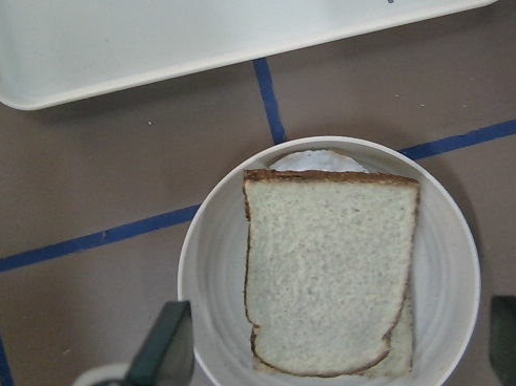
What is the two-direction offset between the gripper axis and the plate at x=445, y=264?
right: 8.6 cm; down: 5.1 cm
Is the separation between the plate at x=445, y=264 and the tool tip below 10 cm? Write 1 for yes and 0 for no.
0
